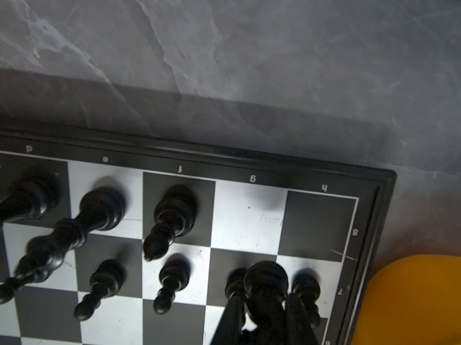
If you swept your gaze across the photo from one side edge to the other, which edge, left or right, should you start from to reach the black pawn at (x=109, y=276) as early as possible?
left
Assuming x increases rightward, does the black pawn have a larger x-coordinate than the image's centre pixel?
no
